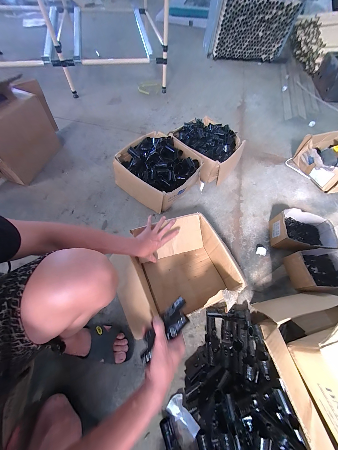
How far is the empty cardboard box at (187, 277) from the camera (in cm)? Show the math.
Edge pixels: (118, 297), (229, 250)
Real size: about 43.0 cm
Apparent size = sqrt((229 - 118)^2 + (297 - 250)^2) = 121 px
Focal length: about 170 px
Depth = focal length * real size / apparent size = 170 * 43.0 / 121 = 60.4 cm
